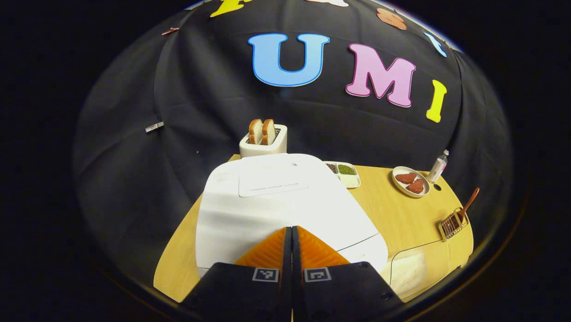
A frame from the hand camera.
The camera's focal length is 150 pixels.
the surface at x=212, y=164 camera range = 75 centimeters.
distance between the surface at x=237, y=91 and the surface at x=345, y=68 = 45 centimeters.
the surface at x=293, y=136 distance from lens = 63 centimeters.
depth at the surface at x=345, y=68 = 43 centimeters.
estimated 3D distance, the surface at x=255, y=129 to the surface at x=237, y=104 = 22 centimeters.
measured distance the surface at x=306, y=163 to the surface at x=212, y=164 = 64 centimeters.
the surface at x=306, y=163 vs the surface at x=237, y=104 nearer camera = The surface at x=306, y=163.
